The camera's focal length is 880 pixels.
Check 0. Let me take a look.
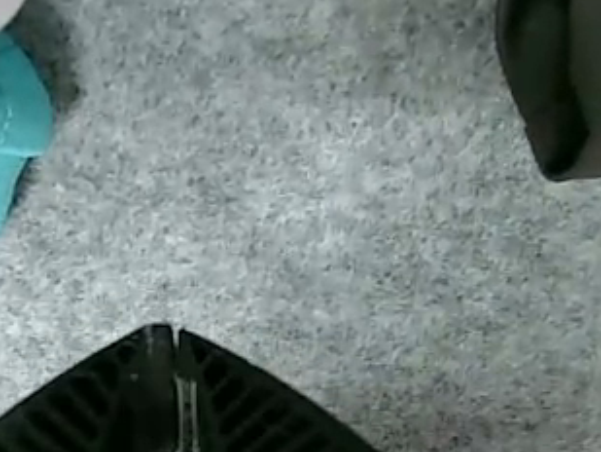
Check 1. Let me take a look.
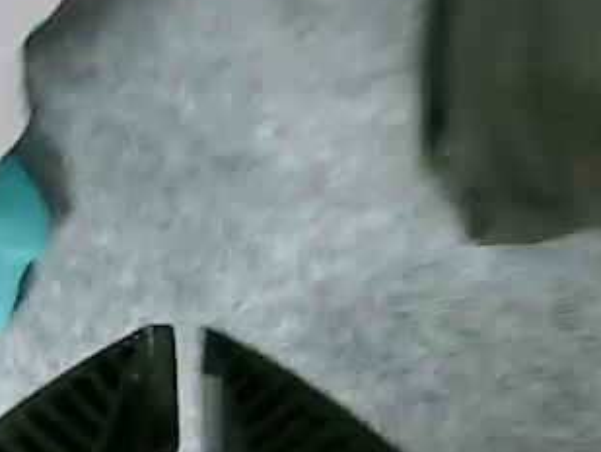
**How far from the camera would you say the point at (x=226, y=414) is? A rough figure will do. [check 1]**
The camera is 12cm from the point at (x=226, y=414).

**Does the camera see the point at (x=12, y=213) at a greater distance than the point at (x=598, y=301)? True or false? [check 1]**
false

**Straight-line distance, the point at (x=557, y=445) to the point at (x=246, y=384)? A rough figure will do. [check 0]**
13cm or so.

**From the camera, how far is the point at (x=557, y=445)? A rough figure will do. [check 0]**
It's 22cm away.

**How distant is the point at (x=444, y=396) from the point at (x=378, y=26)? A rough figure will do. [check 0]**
Looks like 9cm.

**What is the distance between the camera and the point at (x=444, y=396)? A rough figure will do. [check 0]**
Maybe 21cm.

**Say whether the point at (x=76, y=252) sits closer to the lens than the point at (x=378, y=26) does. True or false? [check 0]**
false

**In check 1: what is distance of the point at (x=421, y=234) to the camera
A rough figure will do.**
Close to 21cm.

